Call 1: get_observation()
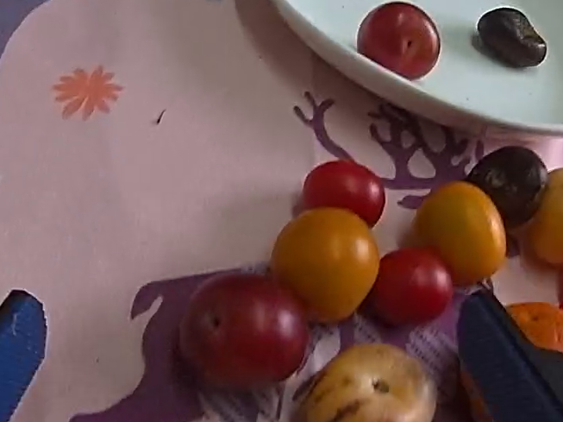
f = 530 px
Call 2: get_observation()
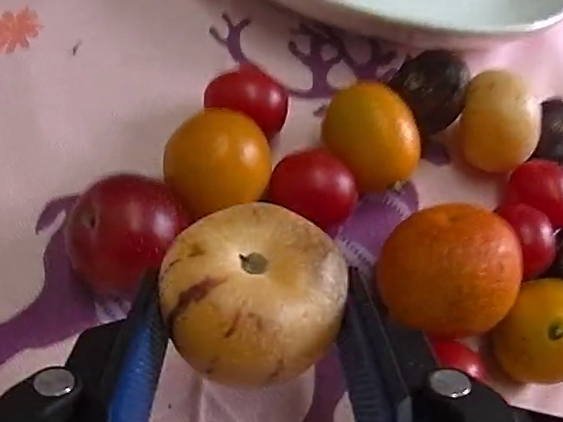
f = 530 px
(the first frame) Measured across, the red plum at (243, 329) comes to 4.0 cm.
